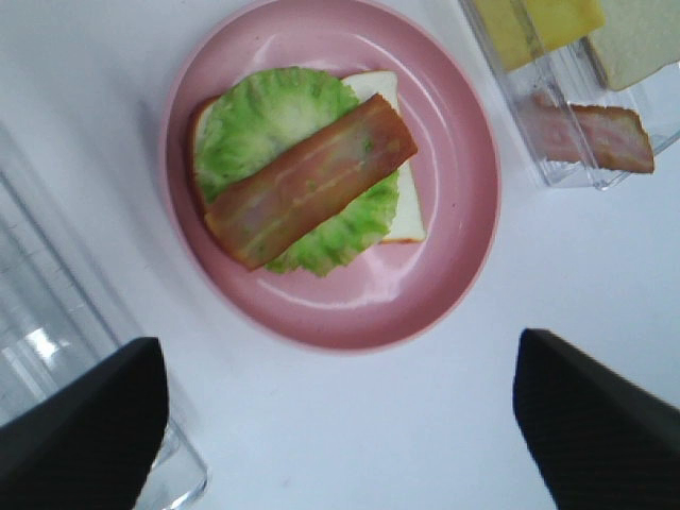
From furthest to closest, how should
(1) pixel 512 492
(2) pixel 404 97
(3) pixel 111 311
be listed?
1. (1) pixel 512 492
2. (2) pixel 404 97
3. (3) pixel 111 311

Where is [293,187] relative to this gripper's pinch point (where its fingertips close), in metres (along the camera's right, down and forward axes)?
(-0.024, -0.056, 0.160)

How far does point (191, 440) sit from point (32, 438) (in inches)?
9.07

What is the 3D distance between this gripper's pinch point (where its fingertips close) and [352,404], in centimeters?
21.8

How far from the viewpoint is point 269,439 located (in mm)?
305

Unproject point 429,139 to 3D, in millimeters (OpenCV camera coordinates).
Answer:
(60, -61, 346)

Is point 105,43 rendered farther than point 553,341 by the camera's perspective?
Yes

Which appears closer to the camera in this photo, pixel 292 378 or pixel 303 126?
pixel 303 126

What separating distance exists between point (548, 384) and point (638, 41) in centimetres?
37.3

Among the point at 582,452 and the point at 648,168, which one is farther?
the point at 648,168

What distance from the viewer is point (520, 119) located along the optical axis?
0.39 meters

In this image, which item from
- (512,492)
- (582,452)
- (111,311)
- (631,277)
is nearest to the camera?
(582,452)

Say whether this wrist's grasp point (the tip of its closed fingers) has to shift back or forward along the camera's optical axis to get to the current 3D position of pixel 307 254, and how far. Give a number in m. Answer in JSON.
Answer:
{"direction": "forward", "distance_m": 0.170}

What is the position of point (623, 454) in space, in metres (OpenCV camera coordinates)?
(0.044, 0.034, 0.081)

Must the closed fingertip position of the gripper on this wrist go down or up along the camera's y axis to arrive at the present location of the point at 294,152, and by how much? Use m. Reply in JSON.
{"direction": "up", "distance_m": 0.075}

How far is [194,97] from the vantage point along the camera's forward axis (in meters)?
0.28

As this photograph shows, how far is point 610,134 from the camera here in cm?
31.9

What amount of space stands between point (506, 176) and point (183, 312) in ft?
0.79

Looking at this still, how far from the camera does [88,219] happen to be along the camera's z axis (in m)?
0.27

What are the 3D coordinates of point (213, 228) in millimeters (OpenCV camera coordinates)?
(-63, -1, 266)

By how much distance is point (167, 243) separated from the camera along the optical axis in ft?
0.94

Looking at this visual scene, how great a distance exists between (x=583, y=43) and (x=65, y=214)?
0.39 m

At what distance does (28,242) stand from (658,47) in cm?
42.4

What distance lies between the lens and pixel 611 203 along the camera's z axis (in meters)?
0.42

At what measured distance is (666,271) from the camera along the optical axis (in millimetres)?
444

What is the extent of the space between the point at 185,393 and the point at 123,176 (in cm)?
12.2

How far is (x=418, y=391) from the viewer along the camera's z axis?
1.127 feet
